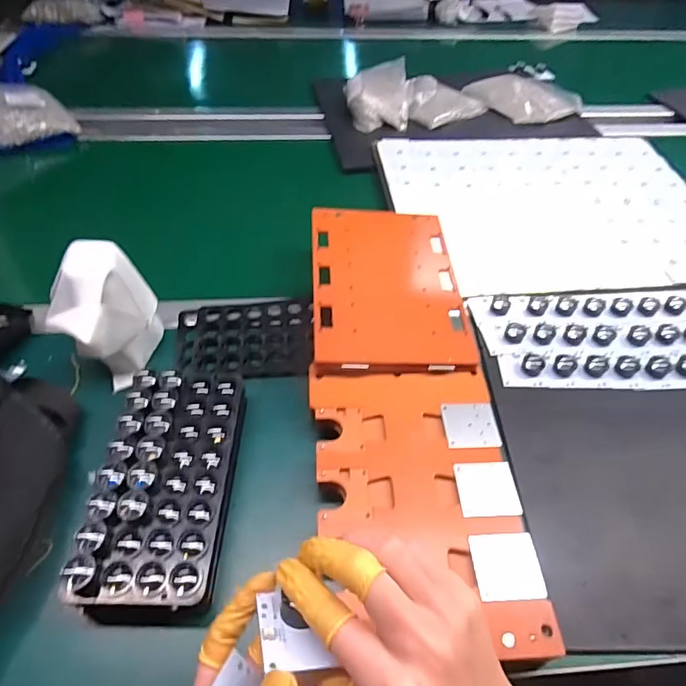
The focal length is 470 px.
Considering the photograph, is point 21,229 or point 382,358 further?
point 21,229

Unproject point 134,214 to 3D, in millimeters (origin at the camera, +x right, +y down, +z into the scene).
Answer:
(-401, -247, 906)

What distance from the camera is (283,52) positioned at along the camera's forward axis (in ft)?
4.166

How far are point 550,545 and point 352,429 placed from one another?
0.192 metres

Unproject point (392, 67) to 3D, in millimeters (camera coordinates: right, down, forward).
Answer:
(92, -508, 867)

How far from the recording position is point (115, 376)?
0.492m

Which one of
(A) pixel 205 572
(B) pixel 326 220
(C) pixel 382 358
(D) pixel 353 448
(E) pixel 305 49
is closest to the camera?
(A) pixel 205 572

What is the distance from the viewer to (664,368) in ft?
1.631

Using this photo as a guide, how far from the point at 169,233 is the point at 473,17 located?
983 mm

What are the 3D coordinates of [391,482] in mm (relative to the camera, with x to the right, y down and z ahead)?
(40, 116, 390)

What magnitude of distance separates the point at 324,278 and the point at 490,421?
0.735 feet

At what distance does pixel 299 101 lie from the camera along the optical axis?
1.350 meters

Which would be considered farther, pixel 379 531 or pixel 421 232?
pixel 421 232

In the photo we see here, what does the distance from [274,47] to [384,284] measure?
3.491ft

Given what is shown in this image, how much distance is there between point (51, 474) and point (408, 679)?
34.1 centimetres

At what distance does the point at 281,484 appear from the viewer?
1.423 ft

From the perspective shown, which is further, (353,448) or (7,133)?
(7,133)

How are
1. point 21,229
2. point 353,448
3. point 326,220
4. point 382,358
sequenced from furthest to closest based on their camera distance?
point 21,229 > point 326,220 > point 382,358 > point 353,448

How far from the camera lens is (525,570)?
1.146ft

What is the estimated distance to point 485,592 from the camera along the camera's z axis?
0.337 m

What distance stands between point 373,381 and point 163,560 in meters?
0.229

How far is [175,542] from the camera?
1.147ft

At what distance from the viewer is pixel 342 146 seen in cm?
79.8
